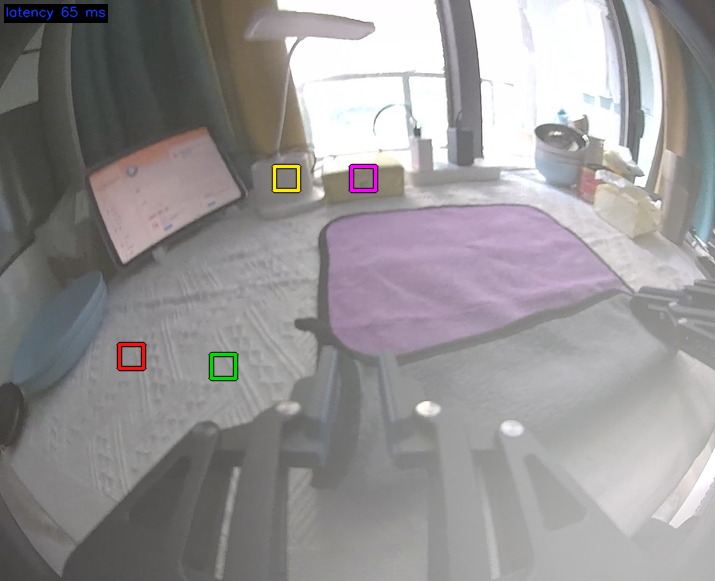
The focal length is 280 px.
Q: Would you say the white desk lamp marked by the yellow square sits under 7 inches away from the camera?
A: nope
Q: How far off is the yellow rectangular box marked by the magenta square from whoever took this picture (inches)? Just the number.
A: 14.6
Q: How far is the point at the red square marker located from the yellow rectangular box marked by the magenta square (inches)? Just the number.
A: 14.2
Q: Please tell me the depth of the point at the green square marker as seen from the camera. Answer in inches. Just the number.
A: 6.6
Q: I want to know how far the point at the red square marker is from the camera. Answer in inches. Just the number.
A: 6.8
